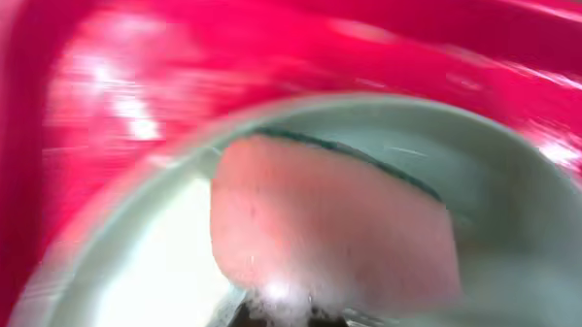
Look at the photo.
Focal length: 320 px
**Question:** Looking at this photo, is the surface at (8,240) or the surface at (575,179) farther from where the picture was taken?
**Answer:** surface at (575,179)

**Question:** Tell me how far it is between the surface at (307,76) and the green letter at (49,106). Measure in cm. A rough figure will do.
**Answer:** No green letter visible.

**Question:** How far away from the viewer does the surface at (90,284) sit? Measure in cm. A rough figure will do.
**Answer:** 9

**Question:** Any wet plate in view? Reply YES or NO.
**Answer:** YES.

